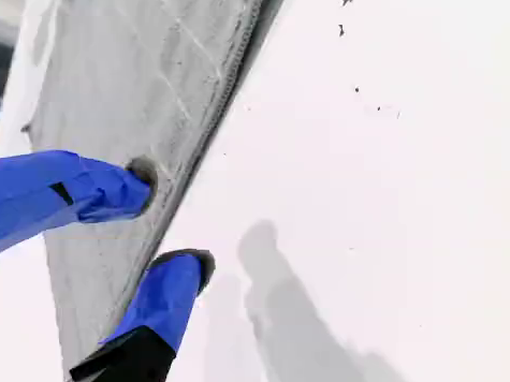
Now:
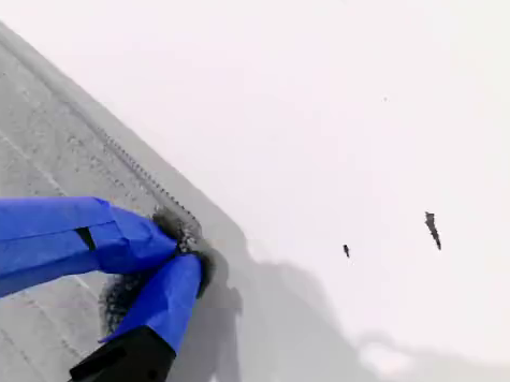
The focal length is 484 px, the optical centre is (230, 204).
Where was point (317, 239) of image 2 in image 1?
out of view
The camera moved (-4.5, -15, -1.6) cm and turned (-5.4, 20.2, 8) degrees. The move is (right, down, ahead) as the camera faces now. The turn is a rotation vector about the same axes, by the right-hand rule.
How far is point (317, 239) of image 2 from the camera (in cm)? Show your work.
Same point in image 1: out of view, so can't triangulate
Estimated depth ≈ 13.8 cm
